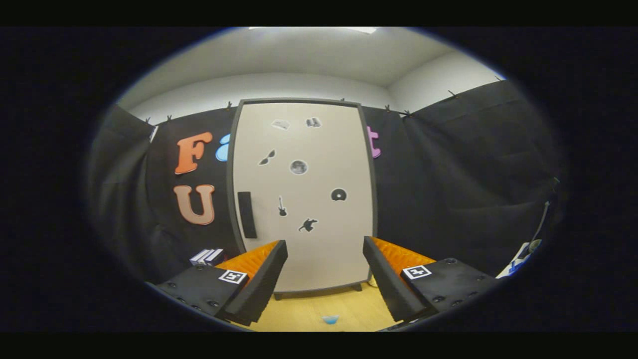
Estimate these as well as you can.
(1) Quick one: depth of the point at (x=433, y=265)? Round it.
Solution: about 7 centimetres
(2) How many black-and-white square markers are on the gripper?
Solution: Two
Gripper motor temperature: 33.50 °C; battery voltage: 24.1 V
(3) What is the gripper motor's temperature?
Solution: The gripper motor's temperature is 33.50 °C.
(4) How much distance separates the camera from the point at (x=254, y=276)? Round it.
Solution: about 8 centimetres
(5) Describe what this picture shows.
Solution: A gripper with two orange-lined jaws faces a pale cabinet door decorated with stickers, with black curtains and colourful letters behind it.
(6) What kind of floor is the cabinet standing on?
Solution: A light wood-look floor
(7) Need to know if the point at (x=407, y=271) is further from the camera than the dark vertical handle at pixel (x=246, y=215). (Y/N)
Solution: N
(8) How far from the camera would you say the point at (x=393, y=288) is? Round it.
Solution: about 7 centimetres
